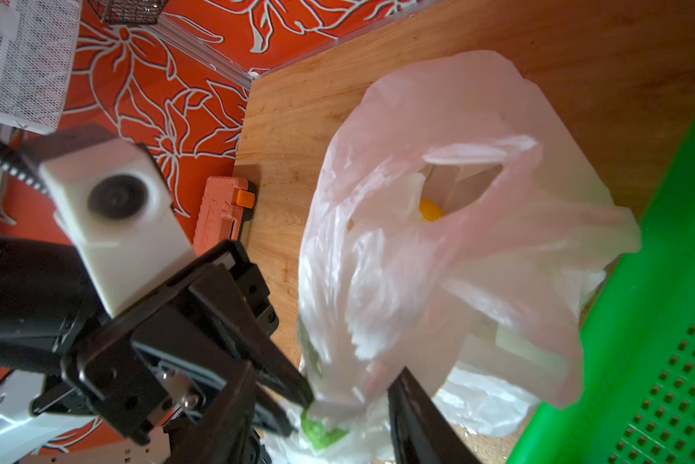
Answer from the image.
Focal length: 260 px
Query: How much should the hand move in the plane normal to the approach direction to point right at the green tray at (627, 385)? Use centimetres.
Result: right by 22.8, down by 9.9
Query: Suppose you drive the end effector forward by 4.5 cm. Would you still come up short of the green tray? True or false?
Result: true
